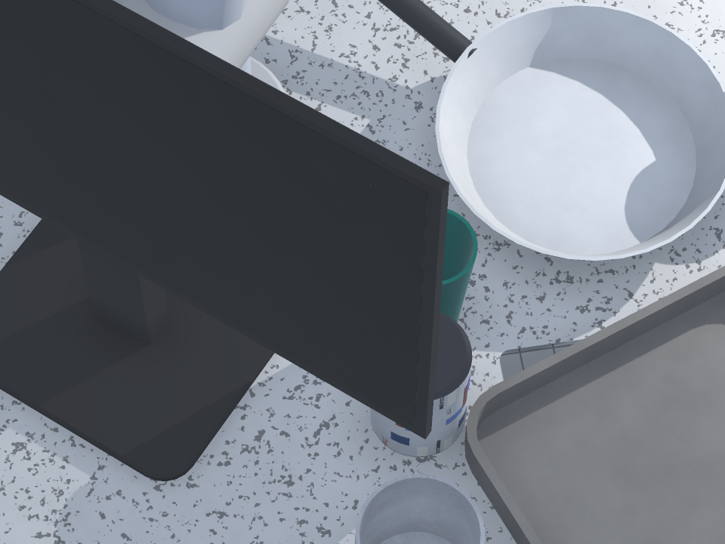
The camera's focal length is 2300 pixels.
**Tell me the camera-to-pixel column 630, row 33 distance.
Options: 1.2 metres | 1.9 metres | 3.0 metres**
1.9 metres

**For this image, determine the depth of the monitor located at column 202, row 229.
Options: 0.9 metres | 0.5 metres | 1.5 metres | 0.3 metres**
1.5 metres

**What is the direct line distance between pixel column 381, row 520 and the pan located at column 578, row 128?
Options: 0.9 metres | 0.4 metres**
0.4 metres

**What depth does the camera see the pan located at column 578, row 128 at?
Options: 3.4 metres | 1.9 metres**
1.9 metres

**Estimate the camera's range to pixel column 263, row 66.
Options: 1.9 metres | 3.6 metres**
1.9 metres

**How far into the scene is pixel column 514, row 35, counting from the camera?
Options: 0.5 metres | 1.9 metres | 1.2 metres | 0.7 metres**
1.9 metres

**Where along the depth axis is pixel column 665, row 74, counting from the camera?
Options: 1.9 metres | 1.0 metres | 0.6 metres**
1.9 metres

